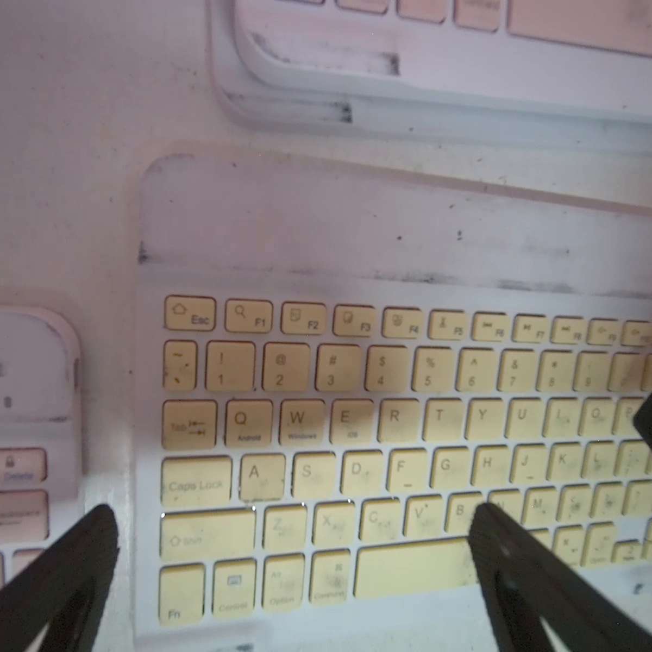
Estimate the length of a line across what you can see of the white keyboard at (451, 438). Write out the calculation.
Real span: about 15.4 cm
Edge pixels: (448, 618), (457, 182)
Span in pixels = sqrt((457 - 448)^2 + (618 - 182)^2) = 436 px
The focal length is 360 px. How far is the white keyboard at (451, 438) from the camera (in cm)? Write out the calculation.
Depth = focal length * real span / span in pixels = 360 * 15.4 / 436 = 12.7 cm
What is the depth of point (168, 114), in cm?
10.0
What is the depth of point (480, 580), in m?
0.092
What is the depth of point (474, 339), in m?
0.128
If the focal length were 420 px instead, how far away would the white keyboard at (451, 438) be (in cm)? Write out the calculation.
Depth = focal length * real span / span in pixels = 420 * 15.4 / 436 = 14.8 cm
